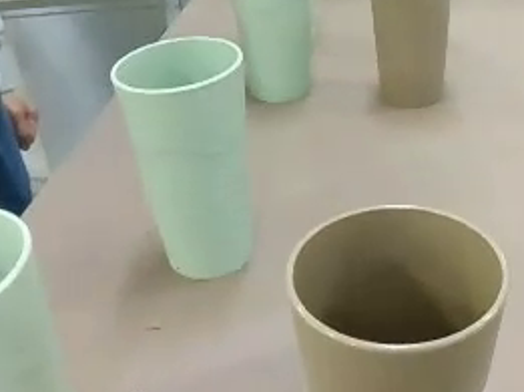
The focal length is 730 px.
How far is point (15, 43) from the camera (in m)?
2.18
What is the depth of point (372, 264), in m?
0.33
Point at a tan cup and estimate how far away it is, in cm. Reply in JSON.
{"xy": [398, 364], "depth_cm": 24.8}
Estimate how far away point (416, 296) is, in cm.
33.0
